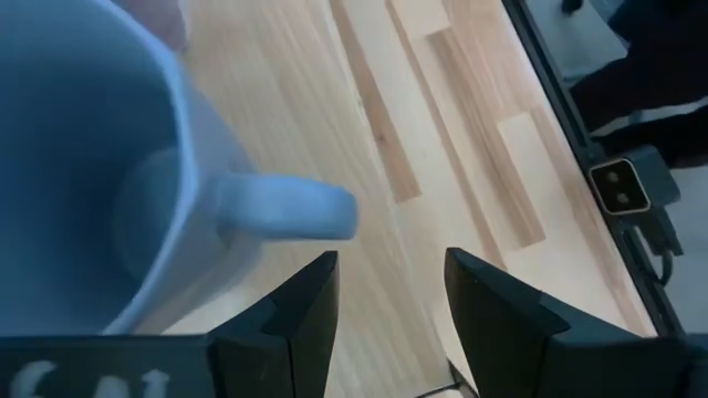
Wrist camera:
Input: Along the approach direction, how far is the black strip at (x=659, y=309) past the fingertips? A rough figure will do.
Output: About 6in
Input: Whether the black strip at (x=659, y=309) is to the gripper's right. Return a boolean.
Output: True
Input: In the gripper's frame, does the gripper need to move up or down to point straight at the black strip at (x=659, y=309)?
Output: Down
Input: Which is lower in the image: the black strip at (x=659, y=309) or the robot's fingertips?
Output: The black strip at (x=659, y=309)
